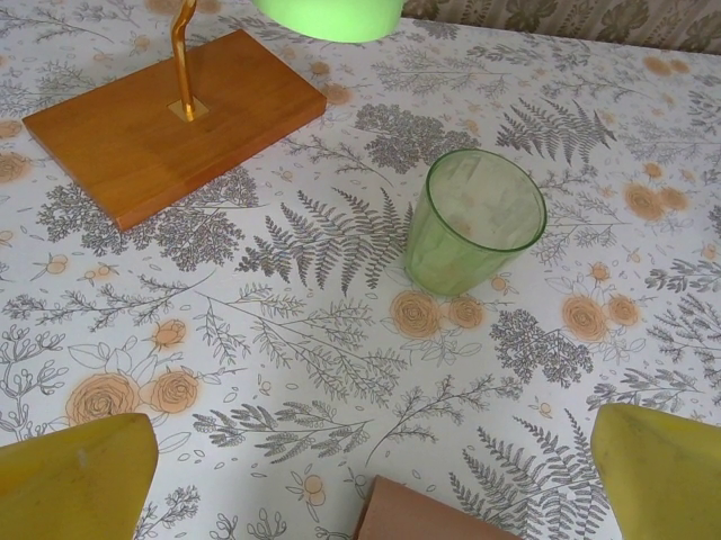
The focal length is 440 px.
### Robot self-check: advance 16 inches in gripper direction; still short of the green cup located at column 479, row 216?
No.

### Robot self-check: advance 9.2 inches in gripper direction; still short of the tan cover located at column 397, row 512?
No.

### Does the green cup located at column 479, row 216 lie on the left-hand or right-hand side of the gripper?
Right.

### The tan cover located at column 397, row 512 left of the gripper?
No.

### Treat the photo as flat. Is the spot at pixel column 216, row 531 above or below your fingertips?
Below.

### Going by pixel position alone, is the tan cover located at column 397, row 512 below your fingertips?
Yes.

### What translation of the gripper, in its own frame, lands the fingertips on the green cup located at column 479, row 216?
Right: 3.4 inches, down: 1.5 inches and forward: 9.9 inches.

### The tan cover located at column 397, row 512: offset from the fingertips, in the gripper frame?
Right: 0.7 inches, down: 6.4 inches and forward: 3.7 inches.

